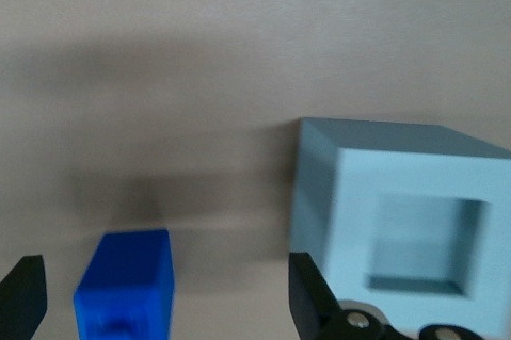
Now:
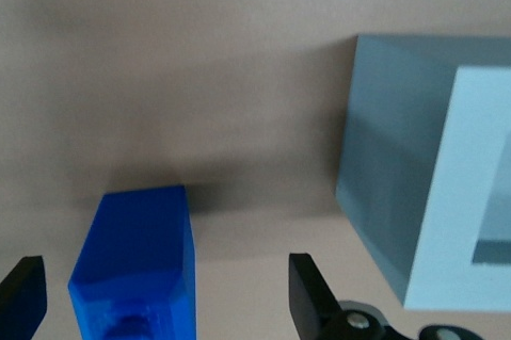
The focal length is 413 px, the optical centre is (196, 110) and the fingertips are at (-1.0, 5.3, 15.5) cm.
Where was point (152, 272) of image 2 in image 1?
[136, 290]
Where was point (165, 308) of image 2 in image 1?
[145, 317]
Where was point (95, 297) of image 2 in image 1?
[93, 305]
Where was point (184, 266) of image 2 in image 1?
[160, 288]
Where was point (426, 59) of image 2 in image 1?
[328, 139]
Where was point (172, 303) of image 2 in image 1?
[150, 312]
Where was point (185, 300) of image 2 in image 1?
[160, 312]
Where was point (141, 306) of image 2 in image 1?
[126, 314]
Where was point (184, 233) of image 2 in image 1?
[163, 266]
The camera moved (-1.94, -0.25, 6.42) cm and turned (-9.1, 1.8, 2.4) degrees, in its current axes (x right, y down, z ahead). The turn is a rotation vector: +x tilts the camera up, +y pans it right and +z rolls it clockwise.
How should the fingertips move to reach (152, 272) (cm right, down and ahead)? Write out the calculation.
In image 1: (136, 290)
Lens distortion: small
Without the rotation = (136, 290) rotated by (9.1, -1.8, -2.4) degrees = (132, 220)
Disparity in y = 220 − 272 = -52 px
Pixels from centre = 220 − 110 = 110 px
Depth = (focal length × move down − pixels from centre × move ahead) / disparity = (413 × (-0.25) − 110 × 6.42) / (-52) = (-103.25 − 706.2) / (-52) = -809.45 / (-52) = 15.6 cm
Right of the camera = (x − centre x) × depth / focal length = (152 − 196) × 15.6 / 413 = -1.7 cm
Down from the camera = (y − centre y) × depth / focal length = (272 − 110) × 15.6 / 413 = 6.1 cm
From the fingertips = (right, down, depth) − fingertips = (-1.7, 6.1, 15.6) − (-1.0, 5.3, 15.5) = (-0.7, 0.8, 0.1) cm
Between the fingers? yes
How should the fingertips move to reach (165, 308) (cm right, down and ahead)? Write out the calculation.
In image 1: (145, 317)
Lens distortion: small
Without the rotation = (145, 317) rotated by (9.1, -1.8, -2.4) degrees = (142, 243)
Disparity in y = 243 − 308 = -65 px
Pixels from centre = 243 − 110 = 133 px
Depth = (focal length × move down − pixels from centre × move ahead) / disparity = (413 × (-0.25) − 133 × 6.42) / (-65) = (-103.25 − 853.86) / (-65) = -957.11 / (-65) = 14.7 cm
Right of the camera = (x − centre x) × depth / focal length = (165 − 196) × 14.7 / 413 = -1.1 cm
Down from the camera = (y − centre y) × depth / focal length = (308 − 110) × 14.7 / 413 = 7.0 cm
From the fingertips = (right, down, depth) − fingertips = (-1.1, 7.0, 14.7) − (-1.0, 5.3, 15.5) = (-0.1, 1.7, -0.8) cm
Between the fingers? maybe
